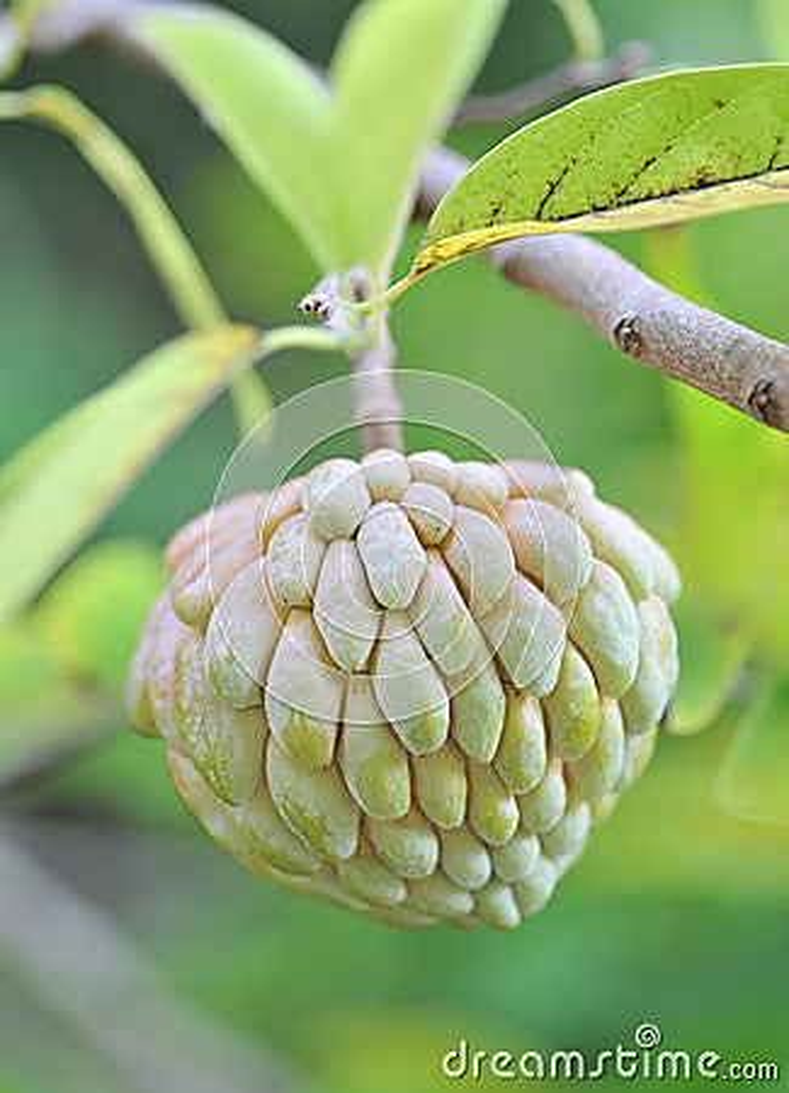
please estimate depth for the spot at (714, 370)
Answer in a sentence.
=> In this image, the depth of the spot at (714, 370) is roughly 34 cm.
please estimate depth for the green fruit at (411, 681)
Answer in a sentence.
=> In this image, the depth of the green fruit at (411, 681) is roughly 36 cm.
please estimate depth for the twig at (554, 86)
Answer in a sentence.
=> In this image, the depth of the twig at (554, 86) is roughly 50 cm.
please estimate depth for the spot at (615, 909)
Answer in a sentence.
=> In this image, the depth of the spot at (615, 909) is roughly 61 cm.
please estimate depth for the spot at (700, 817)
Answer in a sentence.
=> In this image, the depth of the spot at (700, 817) is roughly 58 cm.
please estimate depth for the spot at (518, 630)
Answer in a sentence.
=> In this image, the depth of the spot at (518, 630) is roughly 36 cm.
